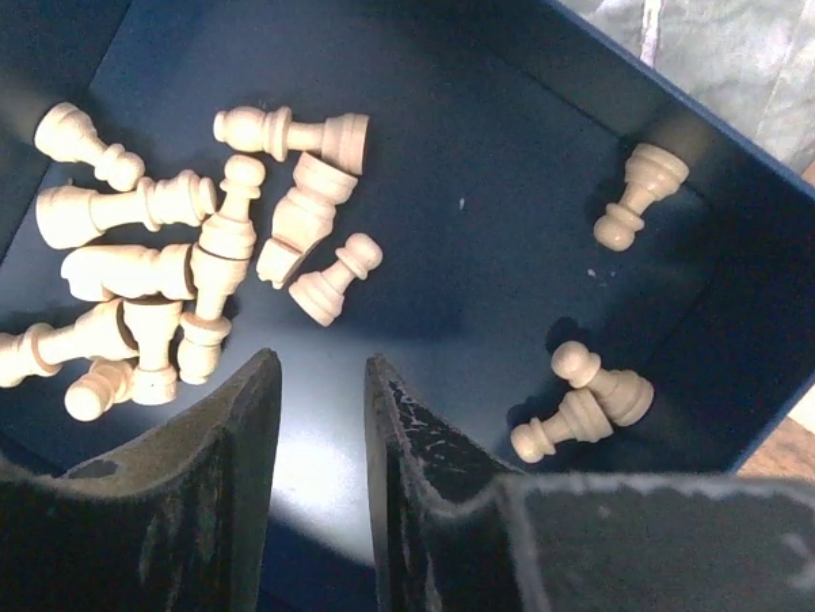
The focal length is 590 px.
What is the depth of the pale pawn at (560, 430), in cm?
16.9
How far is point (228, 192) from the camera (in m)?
0.161
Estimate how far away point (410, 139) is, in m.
0.167
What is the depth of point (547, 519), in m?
0.033
